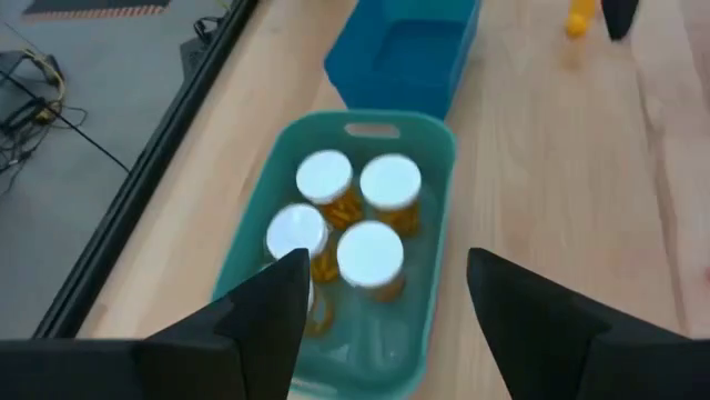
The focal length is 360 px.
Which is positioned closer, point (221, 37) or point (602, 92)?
point (602, 92)

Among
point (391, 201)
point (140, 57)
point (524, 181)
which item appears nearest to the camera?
point (391, 201)

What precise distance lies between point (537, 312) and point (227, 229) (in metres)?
0.332

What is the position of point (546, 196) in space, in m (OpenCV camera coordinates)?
(0.160, -0.006, 0.304)

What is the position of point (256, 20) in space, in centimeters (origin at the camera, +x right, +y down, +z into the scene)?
(-15.1, -27.3, 53.4)

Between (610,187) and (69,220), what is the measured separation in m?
2.058

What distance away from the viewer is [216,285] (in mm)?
239

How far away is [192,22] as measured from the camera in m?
2.242

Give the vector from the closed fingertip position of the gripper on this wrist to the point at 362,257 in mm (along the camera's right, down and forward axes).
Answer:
(-7, 17, 128)

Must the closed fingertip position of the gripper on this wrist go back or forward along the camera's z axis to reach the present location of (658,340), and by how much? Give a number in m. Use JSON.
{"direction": "back", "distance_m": 0.055}

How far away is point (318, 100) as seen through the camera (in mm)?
421

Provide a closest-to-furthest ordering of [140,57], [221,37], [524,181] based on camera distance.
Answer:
[524,181], [221,37], [140,57]

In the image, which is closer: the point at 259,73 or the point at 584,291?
the point at 584,291

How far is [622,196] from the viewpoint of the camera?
28.9 centimetres

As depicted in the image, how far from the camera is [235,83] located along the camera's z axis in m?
0.471

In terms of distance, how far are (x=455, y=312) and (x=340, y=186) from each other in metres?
0.131

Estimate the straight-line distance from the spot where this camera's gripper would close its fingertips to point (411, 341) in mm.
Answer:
182

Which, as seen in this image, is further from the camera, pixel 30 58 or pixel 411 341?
pixel 30 58

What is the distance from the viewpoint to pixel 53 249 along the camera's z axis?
1579 millimetres

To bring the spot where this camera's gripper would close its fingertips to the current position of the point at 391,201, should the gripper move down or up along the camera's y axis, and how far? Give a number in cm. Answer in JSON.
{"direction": "up", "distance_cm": 2.0}

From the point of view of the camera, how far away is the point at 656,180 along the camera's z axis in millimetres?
289

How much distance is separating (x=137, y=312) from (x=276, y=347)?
0.330 m

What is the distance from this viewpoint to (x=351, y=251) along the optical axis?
24.1 cm

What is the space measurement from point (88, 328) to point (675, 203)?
523mm

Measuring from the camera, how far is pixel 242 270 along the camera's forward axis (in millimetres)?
257

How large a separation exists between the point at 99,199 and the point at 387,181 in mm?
1876

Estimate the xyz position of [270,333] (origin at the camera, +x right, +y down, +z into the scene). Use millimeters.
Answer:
(-18, 27, 73)
